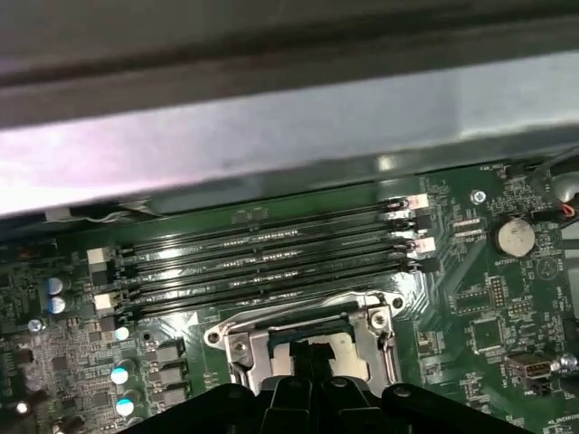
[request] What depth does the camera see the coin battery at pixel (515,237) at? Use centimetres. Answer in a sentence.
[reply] The coin battery at pixel (515,237) appears at a camera distance of 18.4 centimeters.
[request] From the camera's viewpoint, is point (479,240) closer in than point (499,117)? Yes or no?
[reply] No
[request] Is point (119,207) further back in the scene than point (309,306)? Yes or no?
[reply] No
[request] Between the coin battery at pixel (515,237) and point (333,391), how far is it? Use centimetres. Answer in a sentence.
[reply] Taking depth into account, point (333,391) and the coin battery at pixel (515,237) are 13.4 centimeters apart.
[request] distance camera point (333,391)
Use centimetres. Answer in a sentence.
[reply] The estimated depth of point (333,391) from the camera is 11.2 centimeters.
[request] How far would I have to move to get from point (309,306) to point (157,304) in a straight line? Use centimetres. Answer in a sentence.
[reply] A straight line from point (309,306) to point (157,304) would be 7.5 centimeters long.
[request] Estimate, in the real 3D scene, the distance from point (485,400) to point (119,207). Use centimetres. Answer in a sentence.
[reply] In the real scene, point (485,400) and point (119,207) are separated by 20.8 centimeters, point to point.
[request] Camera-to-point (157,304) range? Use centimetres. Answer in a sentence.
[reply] Point (157,304) lies at roughly 17.6 centimeters from the camera.
